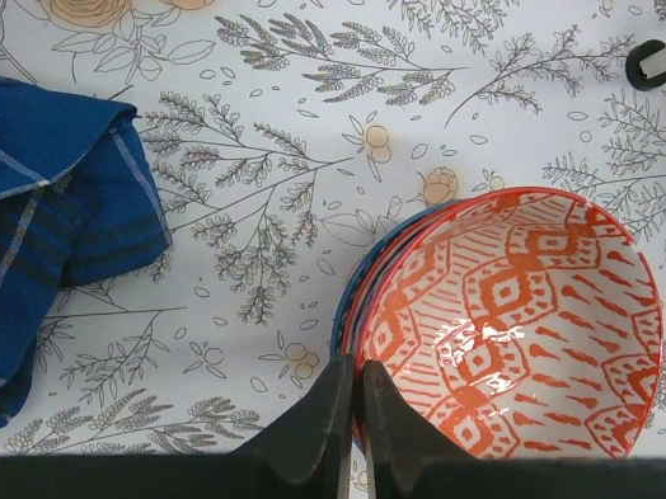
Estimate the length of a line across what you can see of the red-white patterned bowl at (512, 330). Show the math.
Actual span ≈ 11.2 cm
Edges: (342, 323), (662, 323)
Span in the image = 662 - 342 = 320 px
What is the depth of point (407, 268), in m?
0.176
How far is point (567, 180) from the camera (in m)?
0.253
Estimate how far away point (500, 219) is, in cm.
17.0
